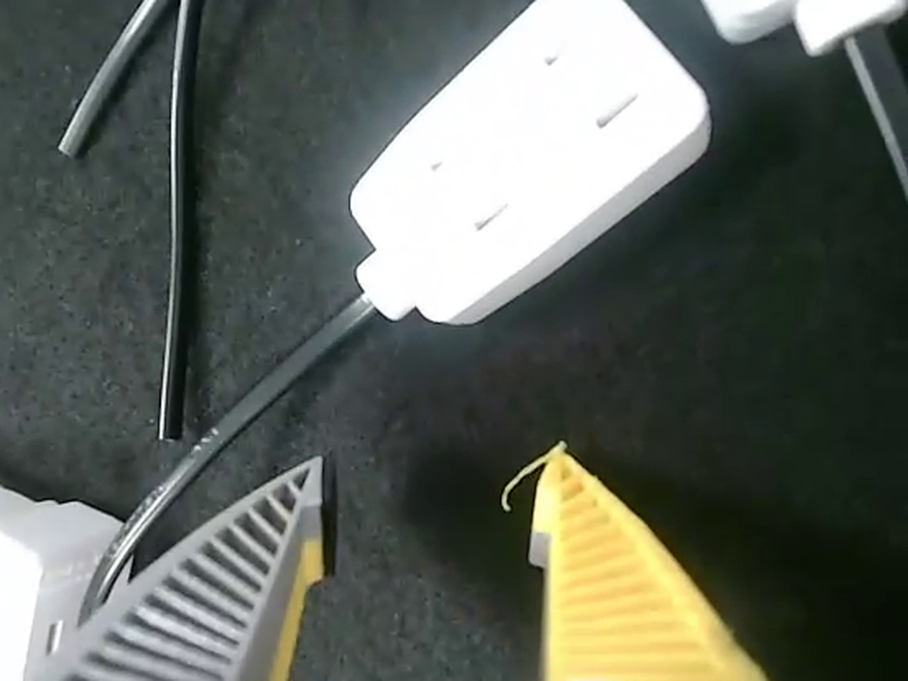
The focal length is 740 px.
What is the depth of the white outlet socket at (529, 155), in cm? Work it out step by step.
True span ≈ 6.4 cm
Edge pixels: (368, 297), (659, 41)
Span in the image = √((659 - 368)² + (297 - 41)²) = 388 px
Distance from the camera = focal length · true span / span in the image = 740 · 6.4 / 388 = 12.2 cm
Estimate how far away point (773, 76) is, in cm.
12.3
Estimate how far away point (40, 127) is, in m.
0.21
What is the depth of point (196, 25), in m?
0.18
